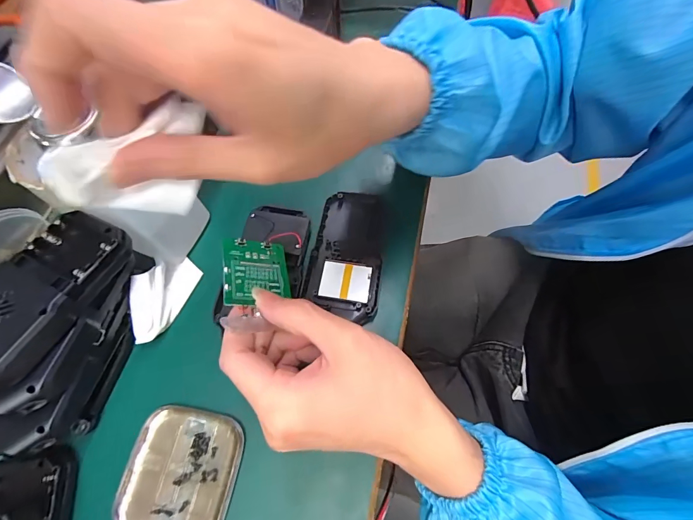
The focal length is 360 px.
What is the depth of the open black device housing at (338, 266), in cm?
29.2
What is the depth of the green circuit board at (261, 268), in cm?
24.2
